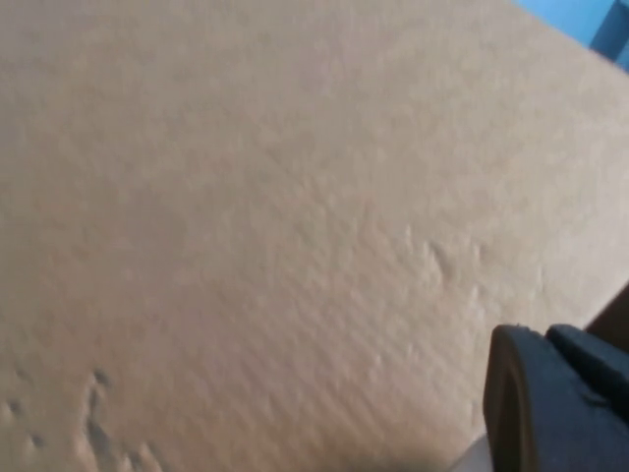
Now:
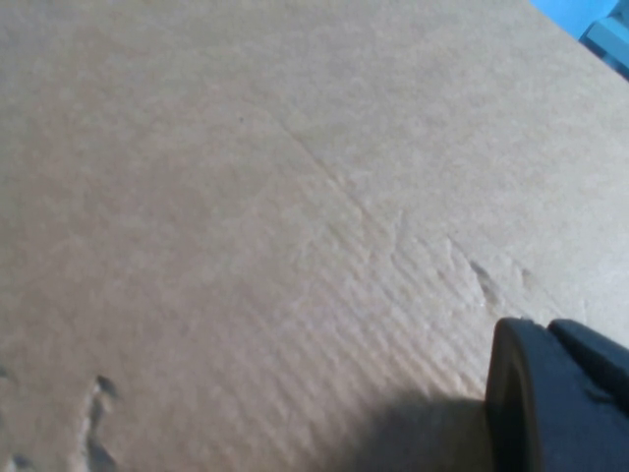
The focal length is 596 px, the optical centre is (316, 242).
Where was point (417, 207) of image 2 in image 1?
[378, 202]
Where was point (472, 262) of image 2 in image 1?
[430, 243]
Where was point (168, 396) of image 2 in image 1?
[151, 381]
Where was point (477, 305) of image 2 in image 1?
[433, 282]
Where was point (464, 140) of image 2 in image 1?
[427, 134]
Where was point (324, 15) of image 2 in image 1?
[294, 37]
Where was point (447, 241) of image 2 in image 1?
[407, 227]
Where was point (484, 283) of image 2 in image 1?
[441, 262]
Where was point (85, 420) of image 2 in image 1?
[85, 406]
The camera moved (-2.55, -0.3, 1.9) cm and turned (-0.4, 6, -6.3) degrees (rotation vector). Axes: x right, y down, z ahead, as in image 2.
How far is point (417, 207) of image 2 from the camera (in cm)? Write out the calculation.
Same point in image 1: (378, 202)
Lens distortion: small
Without the rotation = (378, 202) rotated by (0.4, -6, 6.3) degrees = (320, 202)
Shift in x = 320 − 417 = -97 px
Pixels from centre = 320 − 316 = 4 px
Depth = (focal length × move right − pixels from centre × move ahead) / shift = (596 × (-2.55) − 4 × 1.9) / (-97) = (-1519.8 − 7.6) / (-97) = -1527.4 / (-97) = 15.7 cm
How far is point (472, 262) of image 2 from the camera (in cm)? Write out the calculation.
Same point in image 1: (430, 243)
Lens distortion: small
Without the rotation = (430, 243) rotated by (0.4, -6, 6.3) degrees = (366, 248)
Shift in x = 366 − 472 = -106 px
Pixels from centre = 366 − 316 = 50 px
Depth = (focal length × move right − pixels from centre × move ahead) / shift = (596 × (-2.55) − 50 × 1.9) / (-106) = (-1519.8 − 95) / (-106) = -1614.8 / (-106) = 15.2 cm
